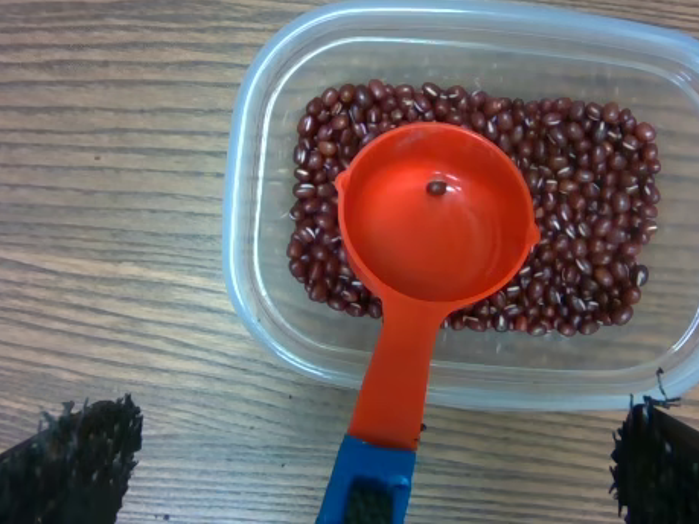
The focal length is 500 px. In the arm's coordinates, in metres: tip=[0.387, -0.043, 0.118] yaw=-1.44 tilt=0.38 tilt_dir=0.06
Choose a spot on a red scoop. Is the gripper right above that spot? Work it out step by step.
Red scoop: pixel (439, 247)
Going straight down, the gripper lands at: (378, 360)
Offset right in the picture ≈ 0.020 m
Offset up in the picture ≈ 0.032 m
Picture right, in the arm's axes = (cos(yaw), sin(yaw)) = (cos(-1.44), sin(-1.44)) = (0.130, -0.991)
Picture up, in the arm's axes = (-sin(yaw), cos(yaw)) = (0.991, 0.130)
Move = offset right × picture right + offset up × picture up = 0.020 × (0.130, -0.991) + 0.032 × (0.991, 0.130) = (0.034, -0.016) m
New position = tip + move = (0.387, -0.043) + (0.034, -0.016) = (0.421, -0.059) m
Length of the move = √(0.034² + (-0.016)²) = 0.038 m
Lined up (within 0.02 m)? 0.038 ≥ 0.02, so no
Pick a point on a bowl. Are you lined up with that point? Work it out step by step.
Bowl: pixel (524, 51)
Going straight down, the gripper lands at: (378, 360)
Offset right in the picture ≈ 0.045 m
Offset up in the picture ≈ 0.093 m
Picture right, in the arm's axes = (cos(yaw), sin(yaw)) = (cos(-1.44), sin(-1.44)) = (0.130, -0.991)
Picture up, in the arm's axes = (-sin(yaw), cos(yaw)) = (0.991, 0.130)
Move = offset right × picture right + offset up × picture up = 0.045 × (0.130, -0.991) + 0.093 × (0.991, 0.130) = (0.098, -0.033) m
New position = tip + move = (0.387, -0.043) + (0.098, -0.033) = (0.485, -0.076) m
Length of the move = √(0.098² + (-0.033)²) = 0.103 m
Lined up (within 0.02 m)? 0.103 ≥ 0.02, so no
